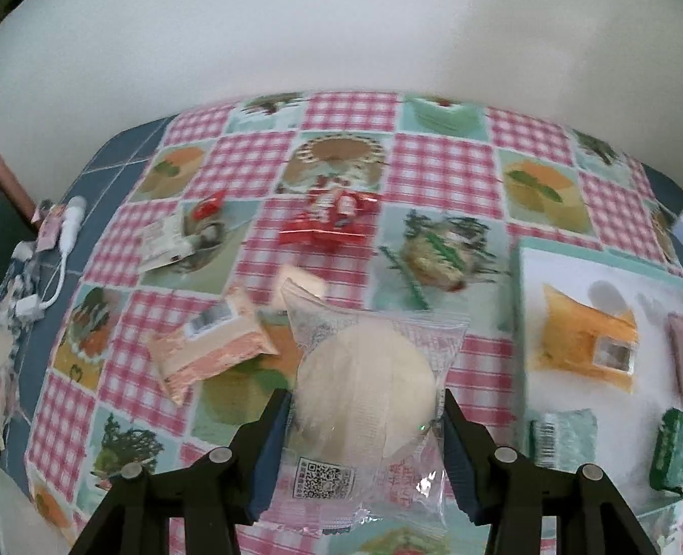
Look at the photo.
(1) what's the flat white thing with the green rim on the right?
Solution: it's a tray with a few wrapped packets in it.
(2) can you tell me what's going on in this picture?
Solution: a black gripper is at a clear packet with a round pale item inside, over a table with a pink checked cloth, several small wrapped packets and a tray.
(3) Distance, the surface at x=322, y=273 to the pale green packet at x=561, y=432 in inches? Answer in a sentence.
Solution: The surface at x=322, y=273 and the pale green packet at x=561, y=432 sit about 8.8 inches from each other.
